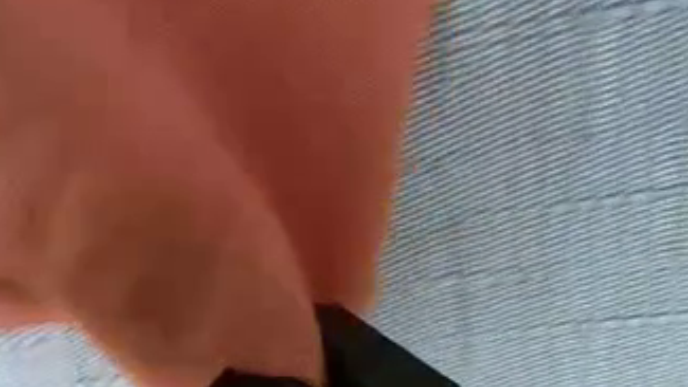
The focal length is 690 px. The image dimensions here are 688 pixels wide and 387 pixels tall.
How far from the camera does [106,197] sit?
107 millimetres

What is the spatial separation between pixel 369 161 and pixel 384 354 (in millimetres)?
35

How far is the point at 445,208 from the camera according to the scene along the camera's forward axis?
0.384 ft

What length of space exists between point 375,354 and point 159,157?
46 mm

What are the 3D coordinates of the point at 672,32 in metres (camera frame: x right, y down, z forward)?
(0.047, -0.023, 0.107)

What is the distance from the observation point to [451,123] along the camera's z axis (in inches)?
4.38

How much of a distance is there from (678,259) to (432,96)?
5.1 centimetres

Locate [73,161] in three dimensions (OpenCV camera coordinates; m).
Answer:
(-0.044, -0.005, 0.106)

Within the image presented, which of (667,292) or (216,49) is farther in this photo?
(667,292)

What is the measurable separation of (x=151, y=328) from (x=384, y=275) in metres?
0.04

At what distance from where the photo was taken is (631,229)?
4.69 inches

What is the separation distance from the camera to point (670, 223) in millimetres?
119

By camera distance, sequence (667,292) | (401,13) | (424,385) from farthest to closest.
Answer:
(667,292), (401,13), (424,385)

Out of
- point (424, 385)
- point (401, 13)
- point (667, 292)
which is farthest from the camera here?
point (667, 292)

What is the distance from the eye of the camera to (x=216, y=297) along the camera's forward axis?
4.10 inches

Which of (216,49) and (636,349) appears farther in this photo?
(636,349)

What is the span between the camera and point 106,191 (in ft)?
0.35

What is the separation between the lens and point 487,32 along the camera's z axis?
0.11m

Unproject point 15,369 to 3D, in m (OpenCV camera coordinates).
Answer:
(-0.066, 0.036, 0.130)

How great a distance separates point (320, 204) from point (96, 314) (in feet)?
0.14

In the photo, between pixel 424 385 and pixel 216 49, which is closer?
pixel 424 385

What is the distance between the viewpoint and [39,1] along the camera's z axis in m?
0.10
